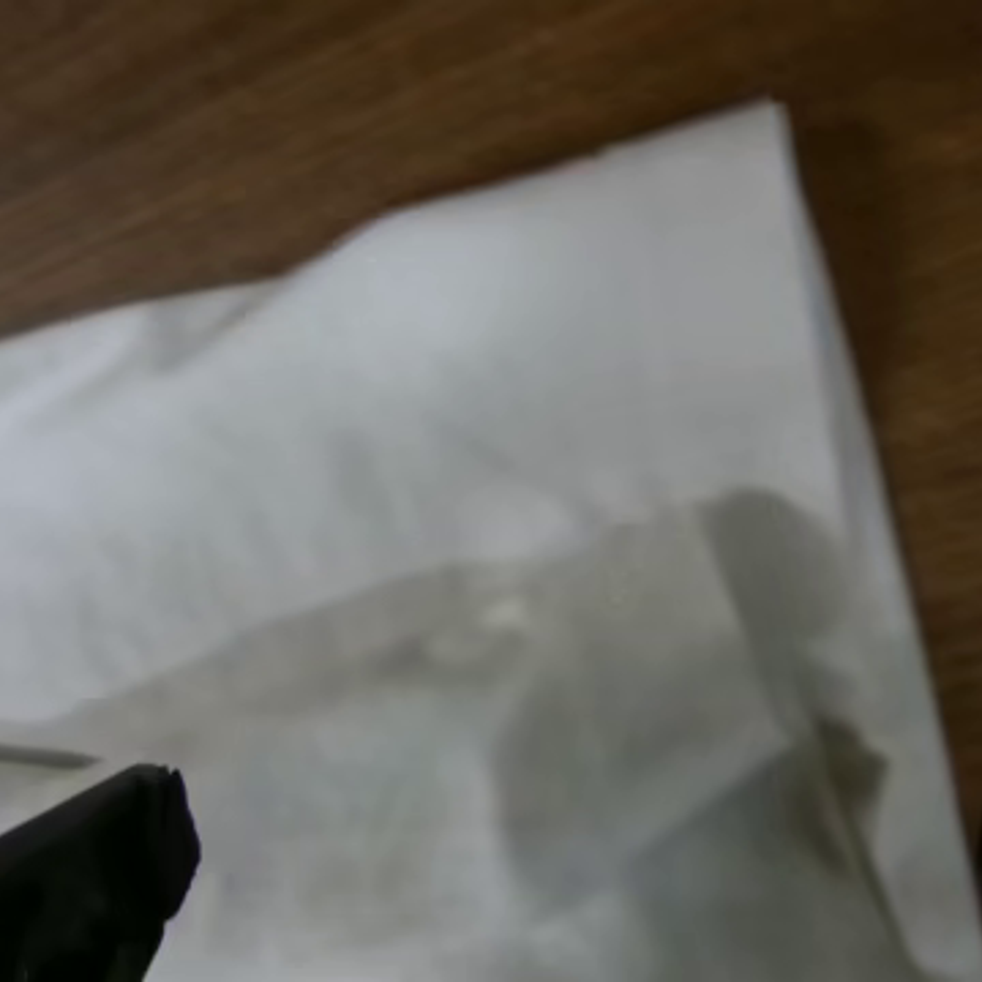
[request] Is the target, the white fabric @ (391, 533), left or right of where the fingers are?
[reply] Left
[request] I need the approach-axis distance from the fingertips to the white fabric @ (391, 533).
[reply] 2.5 in
